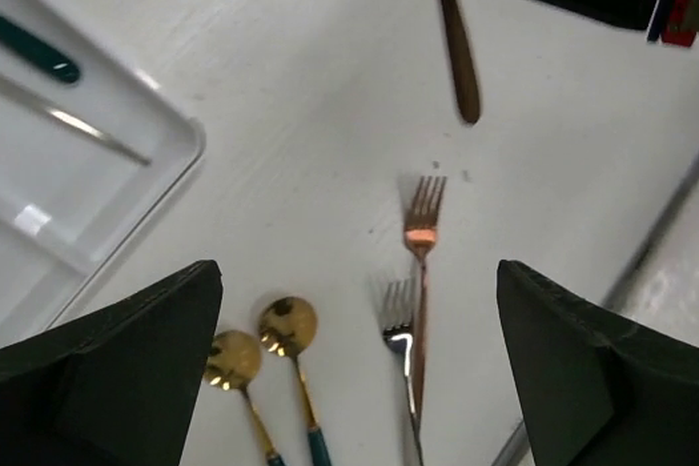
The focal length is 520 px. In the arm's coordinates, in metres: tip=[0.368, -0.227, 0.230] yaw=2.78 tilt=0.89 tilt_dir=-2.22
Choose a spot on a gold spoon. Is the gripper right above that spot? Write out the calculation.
Gold spoon: at (233, 364)
Spot straight below the gripper: (261, 223)
Gap right in the picture: about -0.021 m
Gap up in the picture: about -0.090 m
Picture right, in the arm's axes = (cos(yaw), sin(yaw)) = (cos(2.78), sin(2.78)) = (-0.935, 0.354)
Picture up, in the arm's axes = (-sin(yaw), cos(yaw)) = (-0.354, -0.935)
Move = gap right * picture right + gap up * picture up = -0.021 * (-0.935, 0.354) + (-0.090) * (-0.354, -0.935) = (0.051, 0.077) m
Target = tip + move = (0.368, -0.227) + (0.051, 0.077) = (0.419, -0.150) m
Length of the move = sqrt(0.051^2 + 0.077^2) = 0.092 m
Lined up (within 0.02 m)? 0.092 >= 0.02, so no
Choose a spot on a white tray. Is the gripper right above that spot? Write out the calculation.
White tray: at (47, 201)
Spot straight below the gripper: (261, 223)
Gap right in the picture: about -0.125 m
Gap up in the picture: about 0.018 m
Picture right, in the arm's axes = (cos(yaw), sin(yaw)) = (cos(2.78), sin(2.78)) = (-0.935, 0.354)
Picture up, in the arm's axes = (-sin(yaw), cos(yaw)) = (-0.354, -0.935)
Move = gap right * picture right + gap up * picture up = -0.125 * (-0.935, 0.354) + 0.018 * (-0.354, -0.935) = (0.111, -0.061) m
Target = tip + move = (0.368, -0.227) + (0.111, -0.061) = (0.479, -0.288) m
Length of the move = sqrt(0.111^2 + (-0.061)^2) = 0.127 m
Lined up (within 0.02 m)? 0.127 >= 0.02, so no
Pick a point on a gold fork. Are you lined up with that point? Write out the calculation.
Gold fork: at (422, 215)
Spot straight below the gripper: (261, 223)
Gap right in the picture: about 0.119 m
Gap up in the picture: about 0.003 m
Picture right, in the arm's axes = (cos(yaw), sin(yaw)) = (cos(2.78), sin(2.78)) = (-0.935, 0.354)
Picture up, in the arm's axes = (-sin(yaw), cos(yaw)) = (-0.354, -0.935)
Move = gap right * picture right + gap up * picture up = 0.119 * (-0.935, 0.354) + 0.003 * (-0.354, -0.935) = (-0.112, 0.039) m
Target = tip + move = (0.368, -0.227) + (-0.112, 0.039) = (0.256, -0.188) m
Length of the move = sqrt((-0.112)^2 + 0.039^2) = 0.119 m
Lined up (within 0.02 m)? 0.119 >= 0.02, so no
